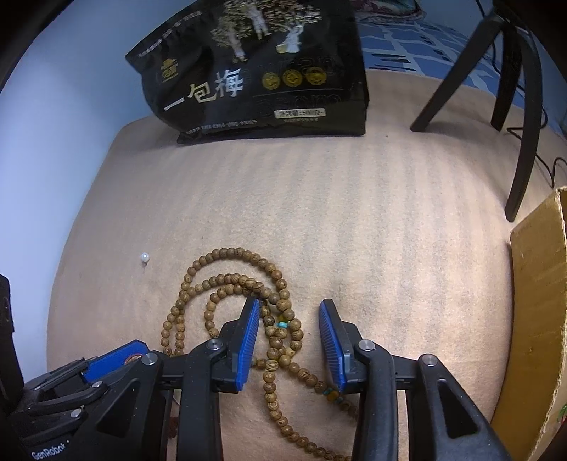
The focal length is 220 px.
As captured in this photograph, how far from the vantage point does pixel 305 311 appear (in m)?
0.124

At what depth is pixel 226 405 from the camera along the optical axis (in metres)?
0.111

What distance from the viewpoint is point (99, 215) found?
25.4cm

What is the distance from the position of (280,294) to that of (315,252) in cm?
3.4

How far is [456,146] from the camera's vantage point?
138mm

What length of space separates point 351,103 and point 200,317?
20.2cm

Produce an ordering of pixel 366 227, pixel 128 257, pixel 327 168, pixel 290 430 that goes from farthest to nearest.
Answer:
pixel 128 257 > pixel 327 168 > pixel 366 227 > pixel 290 430

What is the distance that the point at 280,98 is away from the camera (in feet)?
0.524

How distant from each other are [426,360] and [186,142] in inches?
12.39

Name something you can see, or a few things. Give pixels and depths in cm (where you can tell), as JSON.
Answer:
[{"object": "beads", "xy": [226, 280], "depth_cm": 14.4}, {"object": "small pearl stud", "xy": [144, 256], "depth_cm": 17.3}, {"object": "cardboard box", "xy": [539, 301]}, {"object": "black snack bag", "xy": [258, 81], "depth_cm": 15.3}]

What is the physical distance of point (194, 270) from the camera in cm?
15.6

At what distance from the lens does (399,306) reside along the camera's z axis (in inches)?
4.31

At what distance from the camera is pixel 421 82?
181mm

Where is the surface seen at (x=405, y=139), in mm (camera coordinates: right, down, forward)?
(106, -94, 155)

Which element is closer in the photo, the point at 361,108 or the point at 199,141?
the point at 361,108

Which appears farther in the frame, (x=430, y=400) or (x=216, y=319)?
(x=216, y=319)

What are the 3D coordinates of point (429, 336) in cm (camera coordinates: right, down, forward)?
(8.2, 5.1, 9.7)

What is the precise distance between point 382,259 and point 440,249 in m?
0.042
